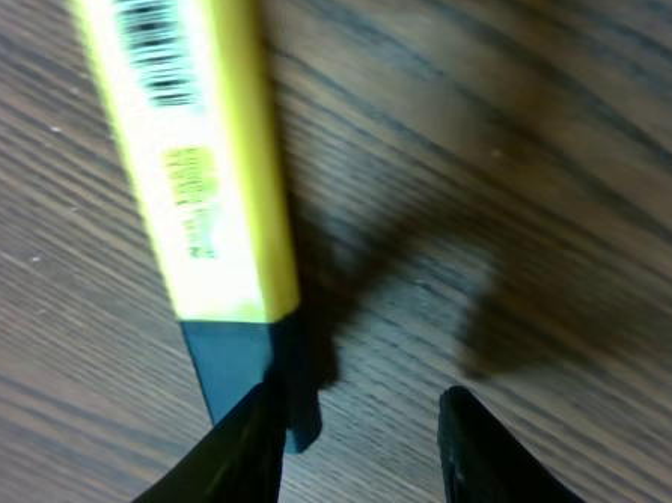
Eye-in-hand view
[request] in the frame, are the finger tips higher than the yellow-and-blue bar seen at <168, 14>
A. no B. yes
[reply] A
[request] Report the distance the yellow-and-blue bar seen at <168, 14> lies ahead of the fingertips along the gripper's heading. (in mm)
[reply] 10 millimetres
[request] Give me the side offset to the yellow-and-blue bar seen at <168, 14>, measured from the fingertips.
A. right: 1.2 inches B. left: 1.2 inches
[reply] B
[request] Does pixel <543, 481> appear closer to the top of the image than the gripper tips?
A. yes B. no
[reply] B
